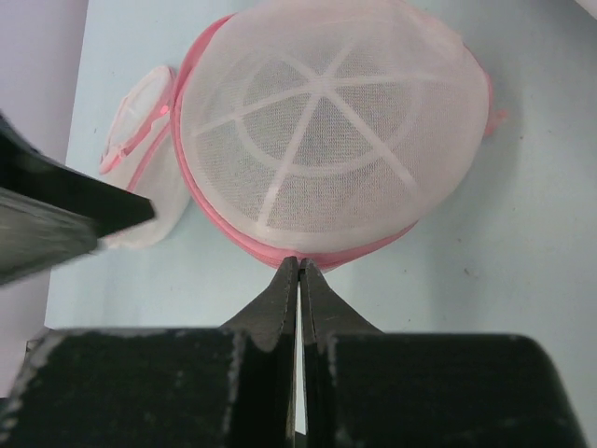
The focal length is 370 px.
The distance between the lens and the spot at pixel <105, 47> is 0.61 meters.
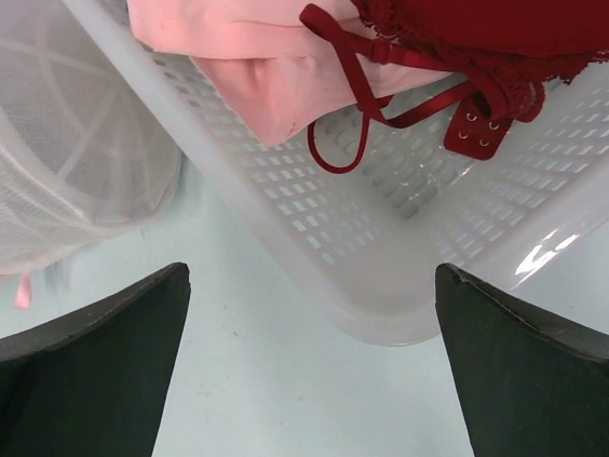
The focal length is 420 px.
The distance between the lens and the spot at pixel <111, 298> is 0.11 meters.
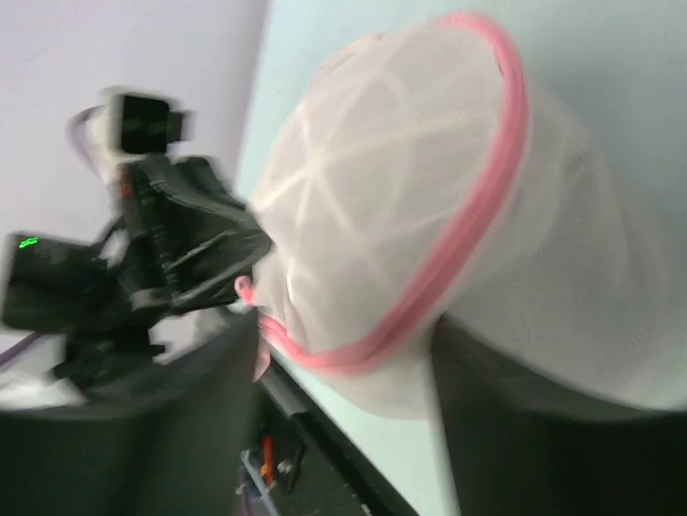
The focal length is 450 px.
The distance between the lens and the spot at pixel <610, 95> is 0.25 meters.
